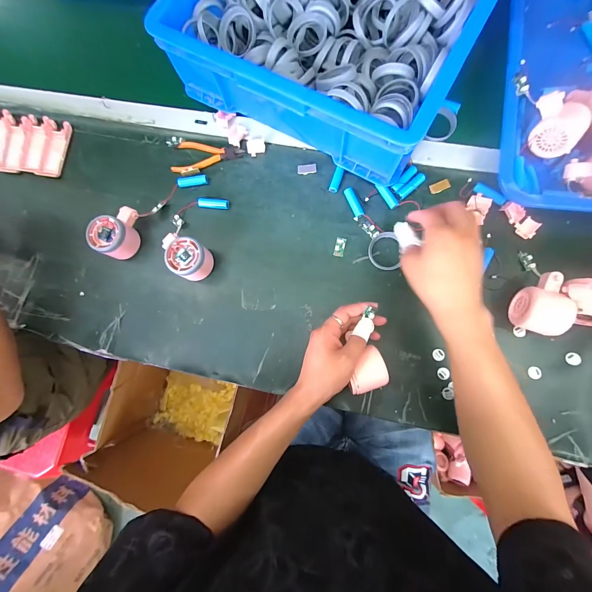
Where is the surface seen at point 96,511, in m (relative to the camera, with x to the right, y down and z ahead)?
(-0.713, 0.770, 1.034)

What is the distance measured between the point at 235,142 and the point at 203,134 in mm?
60

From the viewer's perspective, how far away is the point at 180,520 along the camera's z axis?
332 millimetres

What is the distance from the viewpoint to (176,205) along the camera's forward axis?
484mm

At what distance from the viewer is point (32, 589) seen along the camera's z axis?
0.91m

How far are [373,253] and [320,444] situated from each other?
35.6cm

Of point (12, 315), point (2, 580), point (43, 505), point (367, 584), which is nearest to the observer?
point (367, 584)

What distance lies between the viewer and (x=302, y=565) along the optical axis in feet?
0.87

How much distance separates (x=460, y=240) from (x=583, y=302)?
0.659 ft

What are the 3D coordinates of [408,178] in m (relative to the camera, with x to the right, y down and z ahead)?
(0.175, -0.184, 0.451)

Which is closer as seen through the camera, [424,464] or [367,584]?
[367,584]

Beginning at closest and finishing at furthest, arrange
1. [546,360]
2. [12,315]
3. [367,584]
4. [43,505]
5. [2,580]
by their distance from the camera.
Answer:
1. [367,584]
2. [546,360]
3. [12,315]
4. [2,580]
5. [43,505]

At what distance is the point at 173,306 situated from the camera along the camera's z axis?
18.30 inches

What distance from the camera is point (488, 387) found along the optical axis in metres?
0.31

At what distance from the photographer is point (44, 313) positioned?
0.47 meters

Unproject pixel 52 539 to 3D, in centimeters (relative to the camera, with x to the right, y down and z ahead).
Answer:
(-82.1, 82.3, 97.6)

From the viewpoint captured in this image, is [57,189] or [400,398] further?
[57,189]

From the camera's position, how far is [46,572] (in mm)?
934

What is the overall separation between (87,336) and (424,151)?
0.62m

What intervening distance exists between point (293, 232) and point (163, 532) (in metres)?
0.42

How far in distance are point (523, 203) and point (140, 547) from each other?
0.64 metres

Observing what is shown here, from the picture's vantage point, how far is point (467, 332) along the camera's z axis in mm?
314
